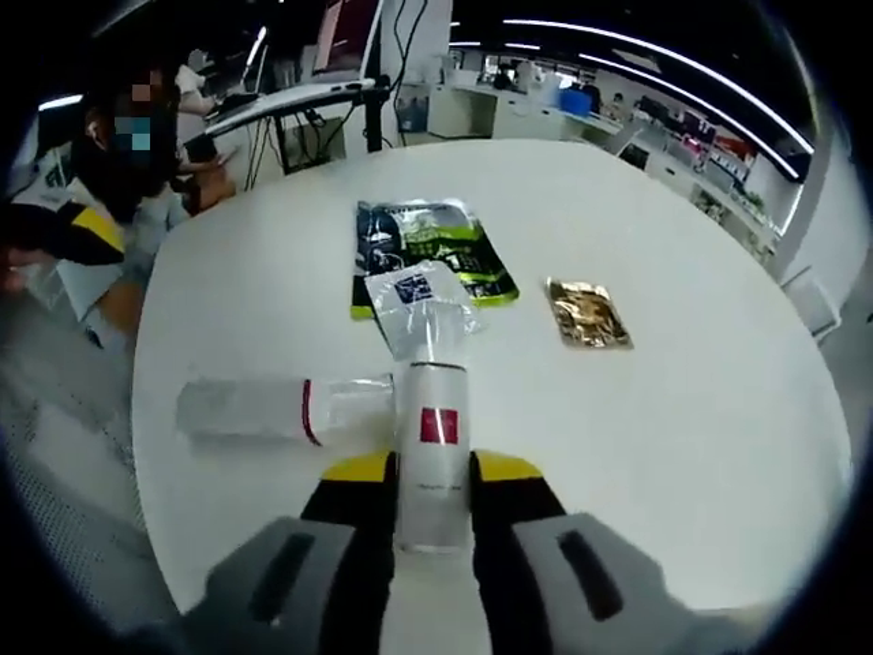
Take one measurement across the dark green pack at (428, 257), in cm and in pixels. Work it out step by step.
Physical size ~ 11.6 cm
Edges: (355, 260), (497, 256)
Size in pixels = sqrt((497 - 355)**2 + (260 - 256)**2) = 142 px
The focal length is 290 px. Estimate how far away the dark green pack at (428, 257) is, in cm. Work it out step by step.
Distance = focal length * physical size / size in pixels = 290 * 11.6 / 142 = 23.7 cm
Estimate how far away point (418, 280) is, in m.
0.199
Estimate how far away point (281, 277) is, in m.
0.207
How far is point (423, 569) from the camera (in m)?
0.092
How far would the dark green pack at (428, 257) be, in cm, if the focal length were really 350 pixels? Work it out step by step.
Distance = focal length * physical size / size in pixels = 350 * 11.6 / 142 = 28.6 cm
